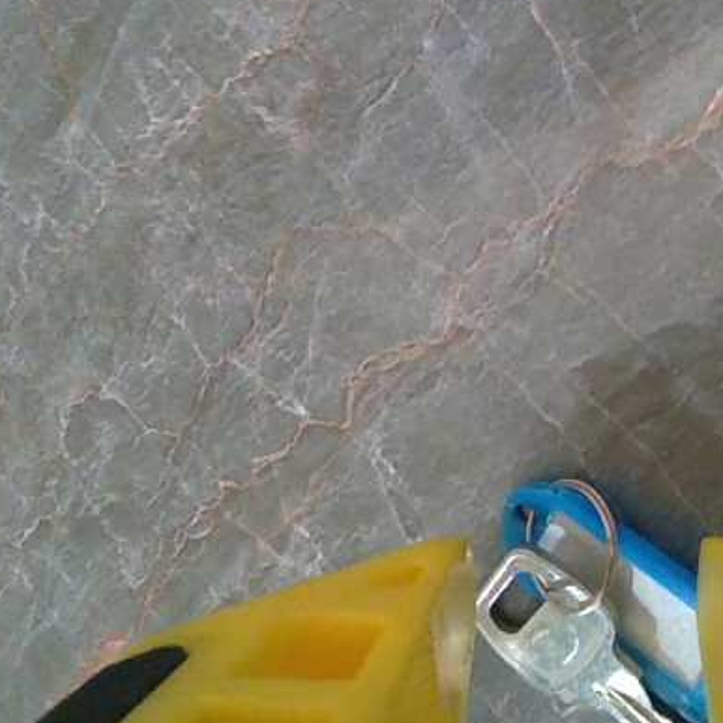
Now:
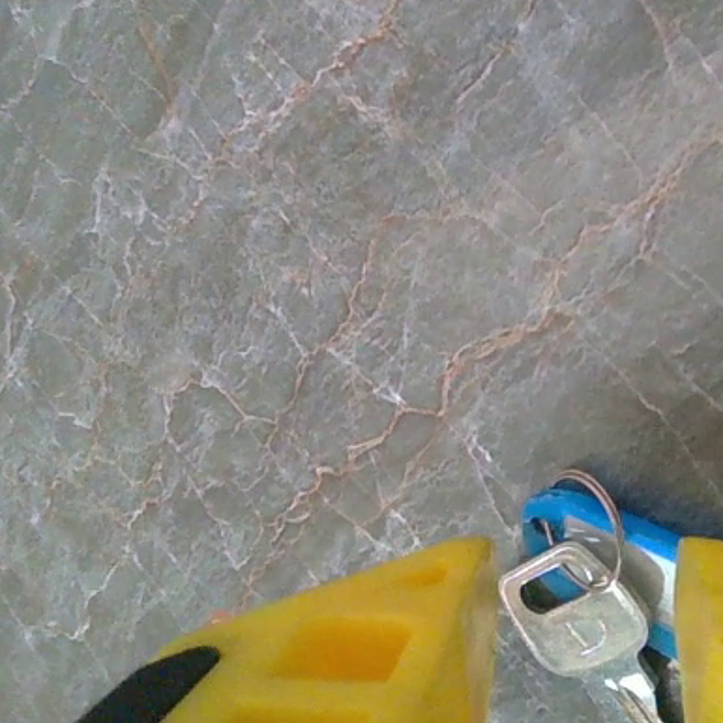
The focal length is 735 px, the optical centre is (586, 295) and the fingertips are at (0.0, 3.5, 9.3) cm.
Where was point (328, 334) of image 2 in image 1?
[233, 345]
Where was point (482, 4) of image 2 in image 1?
[388, 20]
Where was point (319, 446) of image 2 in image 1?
[222, 460]
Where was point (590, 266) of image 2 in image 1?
[491, 281]
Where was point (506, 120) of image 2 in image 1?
[411, 135]
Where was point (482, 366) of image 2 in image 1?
[385, 378]
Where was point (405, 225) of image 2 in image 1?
[311, 237]
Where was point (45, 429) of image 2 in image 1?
out of view
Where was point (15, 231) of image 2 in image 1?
out of view
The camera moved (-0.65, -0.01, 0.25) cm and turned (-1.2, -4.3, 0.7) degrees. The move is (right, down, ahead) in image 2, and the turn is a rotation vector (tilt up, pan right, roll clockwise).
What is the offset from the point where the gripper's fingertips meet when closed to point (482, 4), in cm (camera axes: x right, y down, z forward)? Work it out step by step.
In image 1: (388, 20)
Lens distortion: small
Corrected for the turn = (388, 20) rotated by (1.2, 4.3, -0.7) degrees = (441, 9)
Parallax in x = 441 - 482 = -41 px
Pixels from centre = 441 - 586 = -145 px
Depth = (focal length * move right - pixels from centre * move ahead) / parallax = (735 * (-0.65) - (-145) * 0.25) / (-41) = (-477.75 - (-36.25)) / (-41) = -441.5 / (-41) = 10.8 cm
Right of the camera = (x - centre x) * depth / focal length = (482 - 586) * 10.8 / 735 = -1.5 cm
Down from the camera = (y - centre y) * depth / focal length = (4 - 295) * 10.8 / 735 = -4.3 cm
From the fingertips = (right, down, depth) - fingertips = (-1.5, -4.3, 10.8) - (0.0, 3.5, 9.3) = (-1.5, -7.8, 1.5) cm
Between the fingers? no
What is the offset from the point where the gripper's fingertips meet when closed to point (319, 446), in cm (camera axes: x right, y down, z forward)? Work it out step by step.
In image 1: (222, 460)
Lens distortion: small, but the shift is too small to rely on once the turn is undone
Depth: about 13.7 cm
Right of the camera = (x - centre x) * depth / focal length = (319 - 586) * 13.7 / 735 = -5.0 cm
Down from the camera = (y - centre y) * depth / focal length = (446 - 295) * 13.7 / 735 = 2.8 cm
From the fingertips = (right, down, depth) - fingertips = (-5.0, 2.8, 13.7) - (0.0, 3.5, 9.3) = (-5.0, -0.7, 4.4) cm
Between the fingers? no
